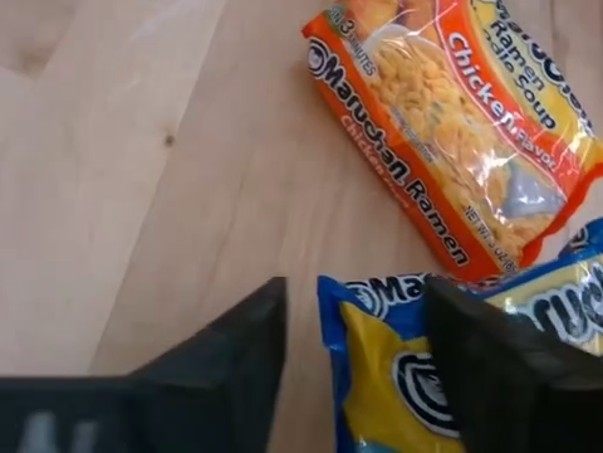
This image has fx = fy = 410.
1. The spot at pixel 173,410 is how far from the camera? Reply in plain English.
4.3 cm from the camera.
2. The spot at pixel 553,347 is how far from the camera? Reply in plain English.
6.5 cm from the camera.
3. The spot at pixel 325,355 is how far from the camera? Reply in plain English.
13.8 cm from the camera.
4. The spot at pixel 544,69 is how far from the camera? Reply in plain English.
17.9 cm from the camera.
